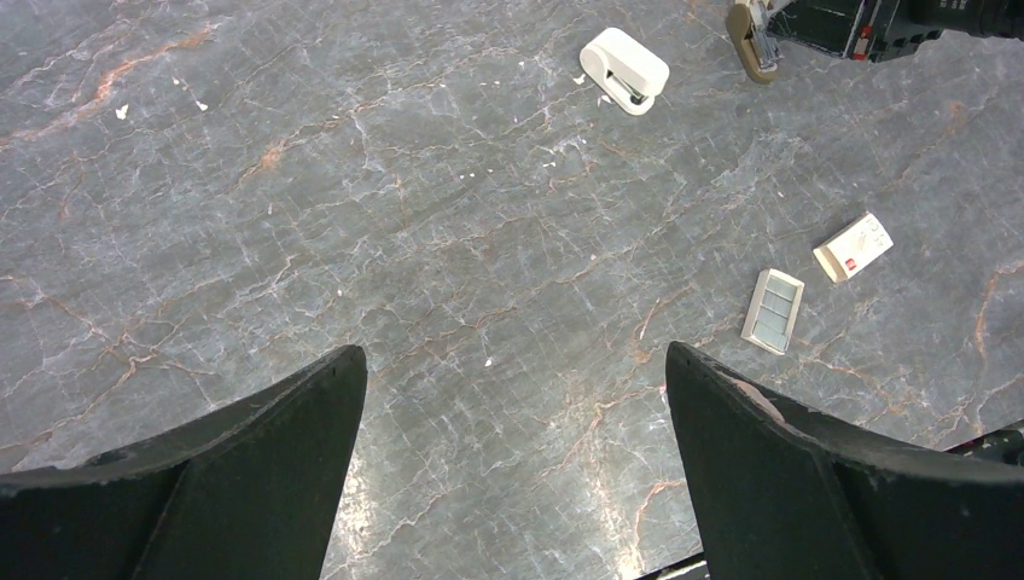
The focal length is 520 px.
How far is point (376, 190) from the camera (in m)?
0.35
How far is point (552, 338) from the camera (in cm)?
35.6
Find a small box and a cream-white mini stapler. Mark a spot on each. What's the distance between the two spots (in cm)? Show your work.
Small box: at (862, 242), depth: about 39.8 cm
Cream-white mini stapler: at (623, 67), depth: about 37.3 cm
Difference in the image plane: about 22.6 cm
Depth difference = 39.8 - 37.3 = 2.5 cm
Total distance = sqrt(difference in the image plane^2 + depth difference^2) = sqrt(22.6^2 + 2.5^2) = 22.7 cm
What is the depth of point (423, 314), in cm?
34.4
